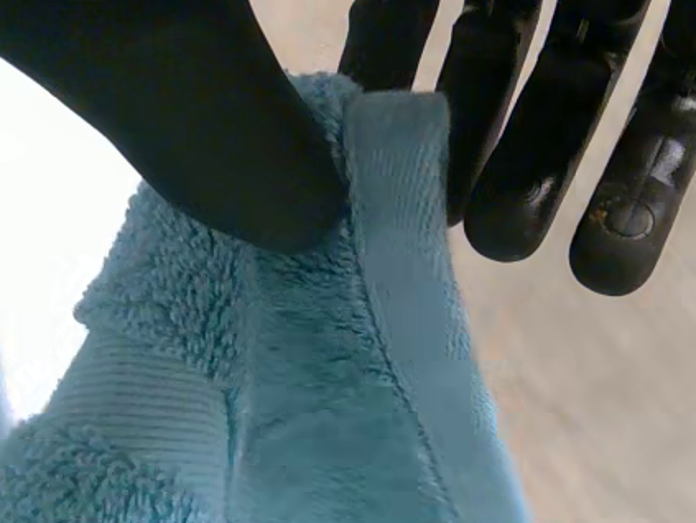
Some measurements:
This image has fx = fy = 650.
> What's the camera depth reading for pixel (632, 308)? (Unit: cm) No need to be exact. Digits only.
54
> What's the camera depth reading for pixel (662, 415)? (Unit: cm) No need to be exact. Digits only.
51
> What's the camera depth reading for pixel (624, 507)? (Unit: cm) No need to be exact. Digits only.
51
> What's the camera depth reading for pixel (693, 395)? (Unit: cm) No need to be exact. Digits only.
50
